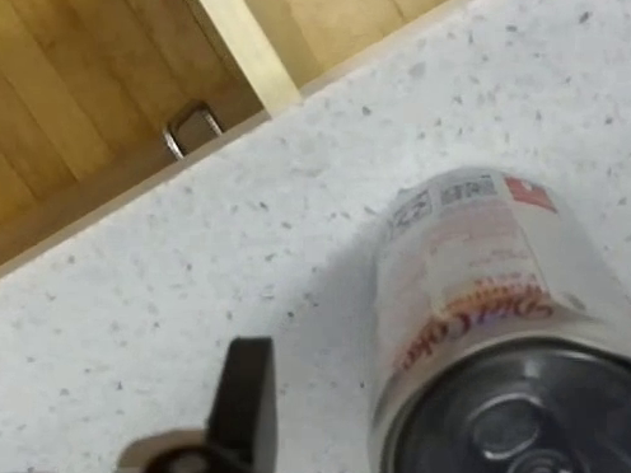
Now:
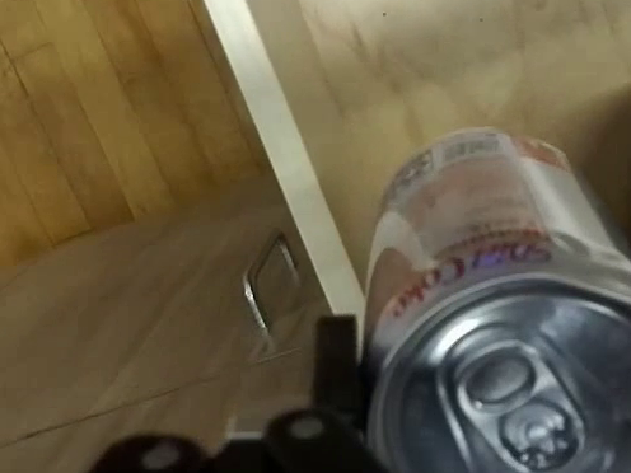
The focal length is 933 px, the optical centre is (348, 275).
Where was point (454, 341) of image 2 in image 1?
moved
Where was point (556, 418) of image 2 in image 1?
moved
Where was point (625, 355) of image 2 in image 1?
moved
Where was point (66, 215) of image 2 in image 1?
[11, 193]
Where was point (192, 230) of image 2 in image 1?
[133, 165]
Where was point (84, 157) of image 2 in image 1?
[18, 130]
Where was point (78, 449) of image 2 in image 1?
hidden
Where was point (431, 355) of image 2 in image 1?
moved
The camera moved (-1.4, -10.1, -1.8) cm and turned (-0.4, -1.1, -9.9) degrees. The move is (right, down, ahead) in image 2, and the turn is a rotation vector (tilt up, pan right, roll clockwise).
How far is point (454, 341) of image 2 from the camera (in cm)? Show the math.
Match in image 1: it moved, so can't triangulate
Depth ≈ 14.8 cm
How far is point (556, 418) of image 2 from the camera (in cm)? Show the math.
Match in image 1: it moved, so can't triangulate
Depth ≈ 15.0 cm
